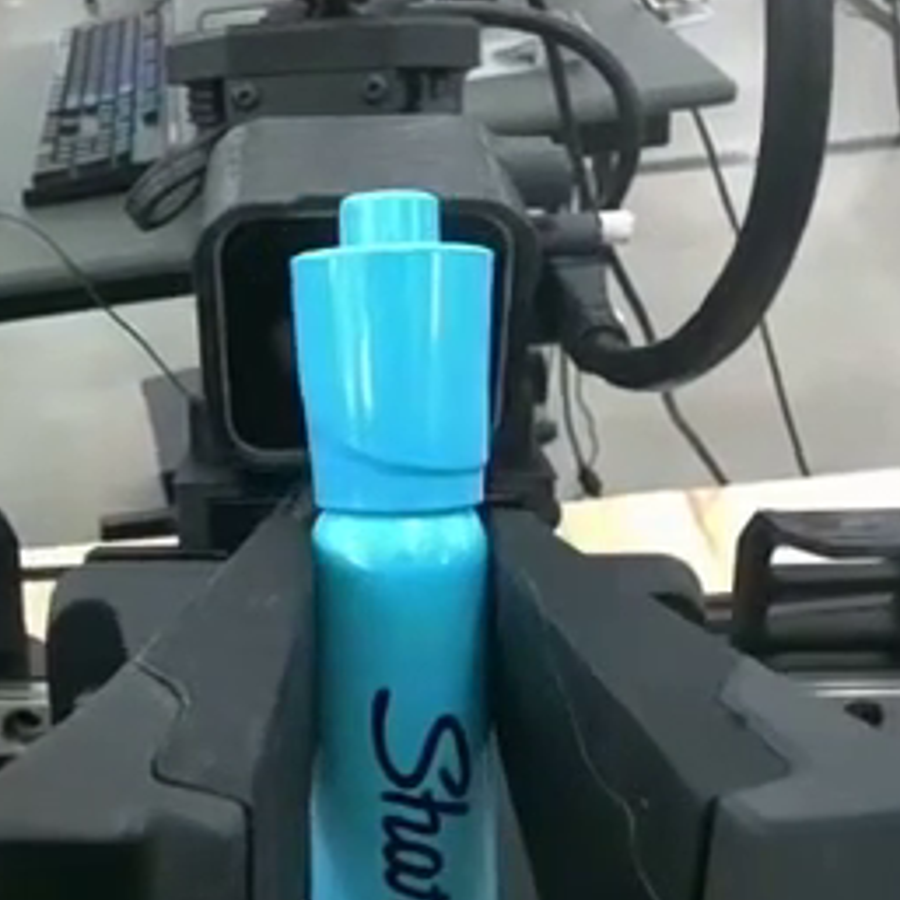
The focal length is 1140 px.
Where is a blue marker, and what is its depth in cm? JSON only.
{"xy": [397, 288], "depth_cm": 9.0}
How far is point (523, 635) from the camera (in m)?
0.089
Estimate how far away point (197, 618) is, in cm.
8.3
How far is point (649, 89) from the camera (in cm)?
91.3
